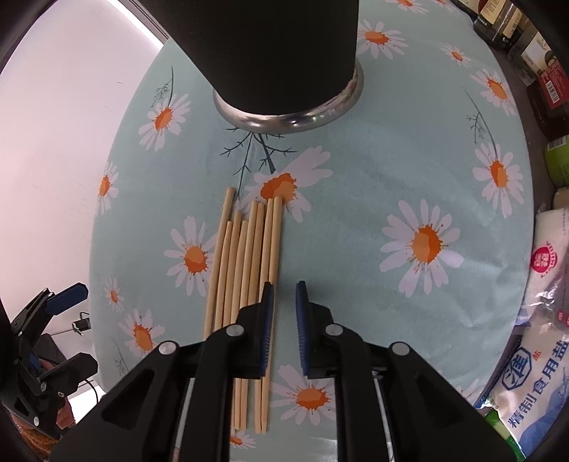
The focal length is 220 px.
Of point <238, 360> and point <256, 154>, point <256, 154> is lower.
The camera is 5.1 inches above the tabletop.
